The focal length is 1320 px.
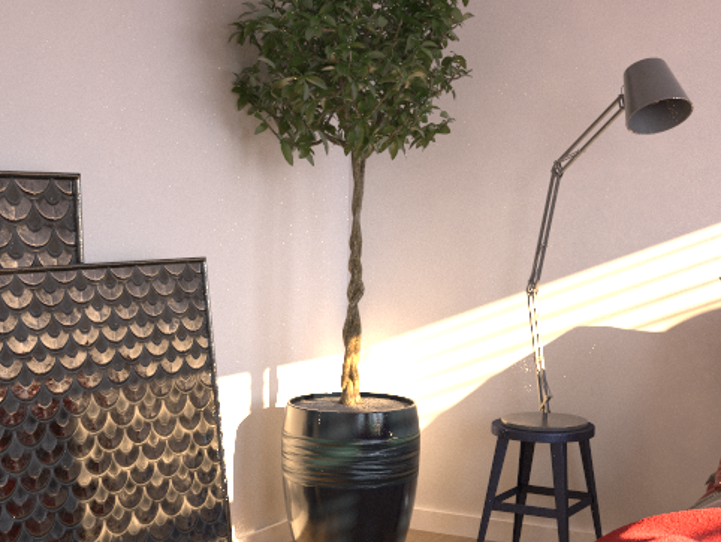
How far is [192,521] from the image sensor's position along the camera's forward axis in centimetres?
373

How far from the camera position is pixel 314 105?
398 cm

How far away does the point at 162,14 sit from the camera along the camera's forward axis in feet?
12.9

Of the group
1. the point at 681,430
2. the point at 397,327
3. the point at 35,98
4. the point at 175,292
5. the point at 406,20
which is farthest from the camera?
the point at 397,327

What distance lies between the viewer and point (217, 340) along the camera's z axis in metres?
4.22

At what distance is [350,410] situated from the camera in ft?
13.6

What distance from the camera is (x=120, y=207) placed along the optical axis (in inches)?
150

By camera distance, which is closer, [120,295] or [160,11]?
[120,295]

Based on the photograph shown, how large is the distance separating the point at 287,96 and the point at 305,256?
2.34 feet

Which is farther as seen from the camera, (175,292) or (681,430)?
(681,430)

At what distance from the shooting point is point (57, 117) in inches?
141

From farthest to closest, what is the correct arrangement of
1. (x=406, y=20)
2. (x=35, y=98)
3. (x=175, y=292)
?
(x=406, y=20)
(x=175, y=292)
(x=35, y=98)

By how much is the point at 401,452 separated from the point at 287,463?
356mm

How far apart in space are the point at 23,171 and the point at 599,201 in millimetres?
1905

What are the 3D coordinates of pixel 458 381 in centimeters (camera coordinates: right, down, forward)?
(35, 39, 467)

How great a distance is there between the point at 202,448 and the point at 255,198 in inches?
36.6

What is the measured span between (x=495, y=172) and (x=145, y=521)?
1.74m

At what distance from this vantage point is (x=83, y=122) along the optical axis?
12.0ft

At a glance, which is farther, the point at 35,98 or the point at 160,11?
the point at 160,11

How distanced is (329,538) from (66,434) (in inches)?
41.3

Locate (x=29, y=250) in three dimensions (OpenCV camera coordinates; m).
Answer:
(-0.81, -0.05, 3.38)

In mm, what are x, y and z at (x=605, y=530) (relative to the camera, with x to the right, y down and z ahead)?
(826, 880, 4412)

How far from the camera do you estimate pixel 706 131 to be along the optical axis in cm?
418
